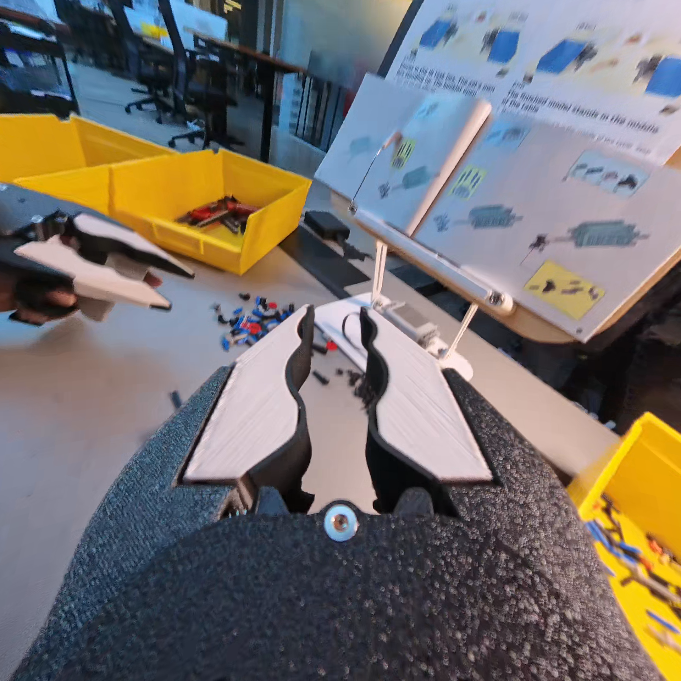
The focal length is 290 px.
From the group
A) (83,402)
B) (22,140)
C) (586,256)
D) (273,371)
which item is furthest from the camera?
(22,140)

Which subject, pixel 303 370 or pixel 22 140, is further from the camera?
pixel 22 140

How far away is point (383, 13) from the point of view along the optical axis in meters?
3.63

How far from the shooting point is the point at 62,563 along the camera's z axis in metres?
0.18

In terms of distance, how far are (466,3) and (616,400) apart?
6.083 feet

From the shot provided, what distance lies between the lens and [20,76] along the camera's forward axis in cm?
173.6

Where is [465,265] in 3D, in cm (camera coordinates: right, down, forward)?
(12.0, -7.1, 27.3)

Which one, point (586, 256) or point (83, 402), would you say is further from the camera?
point (83, 402)

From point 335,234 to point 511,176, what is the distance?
1.479 ft

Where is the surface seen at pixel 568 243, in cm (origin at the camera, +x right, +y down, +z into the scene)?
(18.7, -7.9, 23.5)

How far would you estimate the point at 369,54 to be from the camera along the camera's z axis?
389.7 centimetres

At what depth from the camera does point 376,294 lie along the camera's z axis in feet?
1.51

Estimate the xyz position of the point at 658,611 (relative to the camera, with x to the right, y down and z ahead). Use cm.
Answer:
(27.4, 23.3, 24.6)

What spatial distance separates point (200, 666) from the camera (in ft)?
0.12

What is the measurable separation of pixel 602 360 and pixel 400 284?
1672 millimetres

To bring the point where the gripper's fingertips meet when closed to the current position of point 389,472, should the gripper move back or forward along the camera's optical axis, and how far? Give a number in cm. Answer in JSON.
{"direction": "back", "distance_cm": 8.1}

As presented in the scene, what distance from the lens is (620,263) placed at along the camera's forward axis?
0.722ft

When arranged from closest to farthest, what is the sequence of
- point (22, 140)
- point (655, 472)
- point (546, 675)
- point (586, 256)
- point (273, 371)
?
point (546, 675) → point (273, 371) → point (586, 256) → point (655, 472) → point (22, 140)

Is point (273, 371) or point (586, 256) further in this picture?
point (586, 256)

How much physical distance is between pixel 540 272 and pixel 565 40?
7.57 inches

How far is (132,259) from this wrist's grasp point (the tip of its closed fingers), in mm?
243

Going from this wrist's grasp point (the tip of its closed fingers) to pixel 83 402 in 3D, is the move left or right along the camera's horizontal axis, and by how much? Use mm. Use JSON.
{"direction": "left", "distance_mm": 233}

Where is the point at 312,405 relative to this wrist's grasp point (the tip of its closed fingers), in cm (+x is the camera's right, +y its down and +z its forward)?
(-3.2, 8.7, 16.7)

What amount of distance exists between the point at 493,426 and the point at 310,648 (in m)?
0.06

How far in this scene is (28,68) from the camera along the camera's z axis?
5.868 feet

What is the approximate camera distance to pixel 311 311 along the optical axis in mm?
137

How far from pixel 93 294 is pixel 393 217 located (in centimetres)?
28.7
